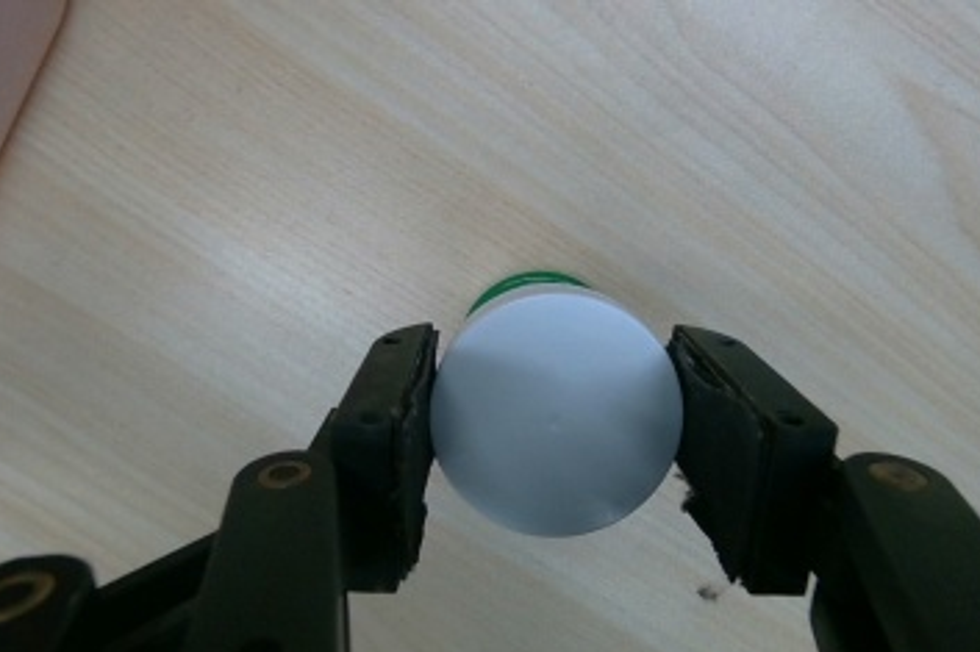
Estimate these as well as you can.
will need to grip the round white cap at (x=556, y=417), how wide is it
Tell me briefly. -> Best guess: 3.6cm.
